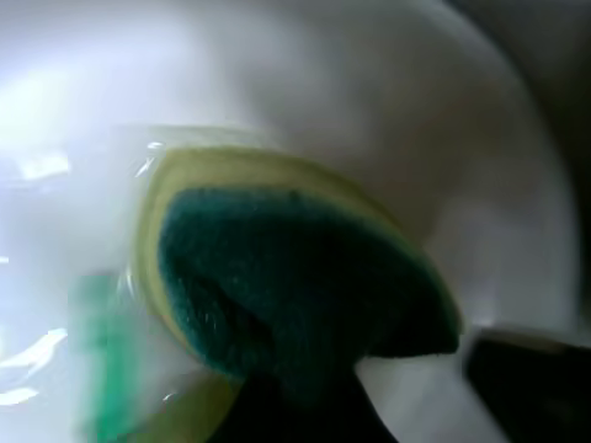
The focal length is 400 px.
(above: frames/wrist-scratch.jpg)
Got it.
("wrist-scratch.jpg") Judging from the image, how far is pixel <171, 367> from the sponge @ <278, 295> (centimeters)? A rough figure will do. 4 centimetres
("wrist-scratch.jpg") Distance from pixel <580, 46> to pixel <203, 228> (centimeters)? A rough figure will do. 11 centimetres
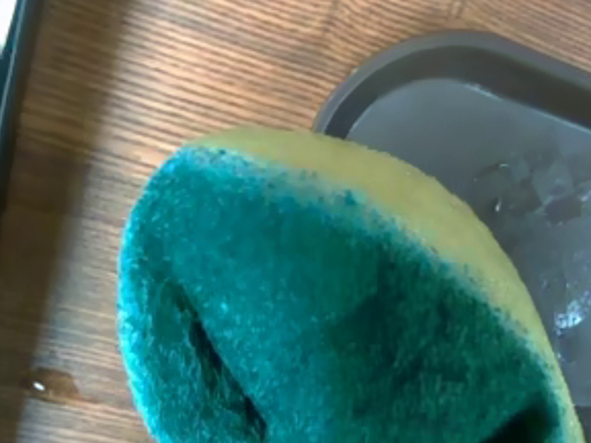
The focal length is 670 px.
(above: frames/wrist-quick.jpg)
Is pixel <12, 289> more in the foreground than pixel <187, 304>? no
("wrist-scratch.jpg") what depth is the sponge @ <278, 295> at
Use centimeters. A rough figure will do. 8 centimetres
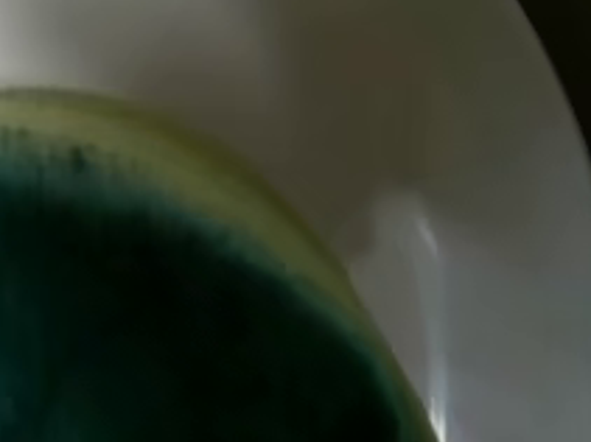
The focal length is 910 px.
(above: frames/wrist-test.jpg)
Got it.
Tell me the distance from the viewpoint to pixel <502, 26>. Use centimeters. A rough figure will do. 12 centimetres
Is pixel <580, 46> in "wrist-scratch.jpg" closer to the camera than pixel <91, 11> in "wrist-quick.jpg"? yes
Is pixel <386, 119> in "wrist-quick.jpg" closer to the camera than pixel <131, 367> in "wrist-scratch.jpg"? no
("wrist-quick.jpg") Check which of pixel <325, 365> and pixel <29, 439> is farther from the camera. pixel <29, 439>
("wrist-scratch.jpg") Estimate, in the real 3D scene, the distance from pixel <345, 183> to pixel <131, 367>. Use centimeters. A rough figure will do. 7 centimetres
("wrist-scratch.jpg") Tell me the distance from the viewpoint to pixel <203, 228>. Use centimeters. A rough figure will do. 9 centimetres
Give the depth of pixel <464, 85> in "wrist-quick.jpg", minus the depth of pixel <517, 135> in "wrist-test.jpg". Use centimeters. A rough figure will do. 10 centimetres
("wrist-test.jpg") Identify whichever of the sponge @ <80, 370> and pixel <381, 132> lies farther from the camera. pixel <381, 132>
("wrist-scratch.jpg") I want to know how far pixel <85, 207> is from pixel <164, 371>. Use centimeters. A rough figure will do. 4 centimetres
